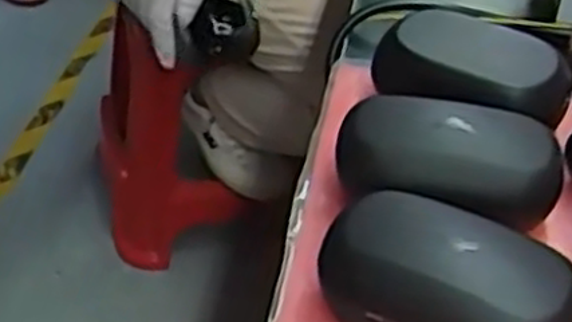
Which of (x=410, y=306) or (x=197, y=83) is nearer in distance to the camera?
(x=410, y=306)

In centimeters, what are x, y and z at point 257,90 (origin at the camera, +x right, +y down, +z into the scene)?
(-3.4, -8.4, 112.4)

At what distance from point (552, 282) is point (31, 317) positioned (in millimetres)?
1089

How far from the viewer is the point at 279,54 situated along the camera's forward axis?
1.043 meters

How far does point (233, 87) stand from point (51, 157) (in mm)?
484

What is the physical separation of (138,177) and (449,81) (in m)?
0.987

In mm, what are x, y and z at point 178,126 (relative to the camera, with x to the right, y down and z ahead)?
(-149, -48, 1308)

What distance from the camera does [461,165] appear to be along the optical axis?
14.22 inches

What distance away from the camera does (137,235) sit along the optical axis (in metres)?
1.369

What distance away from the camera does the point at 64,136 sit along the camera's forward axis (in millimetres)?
1557

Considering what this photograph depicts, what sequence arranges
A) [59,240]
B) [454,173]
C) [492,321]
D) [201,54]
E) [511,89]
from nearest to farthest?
1. [492,321]
2. [454,173]
3. [511,89]
4. [201,54]
5. [59,240]

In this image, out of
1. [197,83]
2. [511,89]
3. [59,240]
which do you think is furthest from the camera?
[59,240]

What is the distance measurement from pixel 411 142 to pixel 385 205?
40 millimetres

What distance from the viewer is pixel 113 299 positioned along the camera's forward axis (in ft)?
4.299

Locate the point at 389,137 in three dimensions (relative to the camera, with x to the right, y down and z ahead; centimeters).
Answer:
(4.0, -0.9, 36.6)

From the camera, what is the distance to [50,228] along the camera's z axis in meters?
1.414

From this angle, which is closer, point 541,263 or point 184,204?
point 541,263

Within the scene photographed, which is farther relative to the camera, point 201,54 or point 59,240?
point 59,240

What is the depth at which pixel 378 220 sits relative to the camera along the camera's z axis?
12.80 inches

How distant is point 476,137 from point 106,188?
1.073m

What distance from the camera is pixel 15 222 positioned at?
4.671 ft

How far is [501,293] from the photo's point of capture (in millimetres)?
302

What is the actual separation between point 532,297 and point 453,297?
0.082 feet
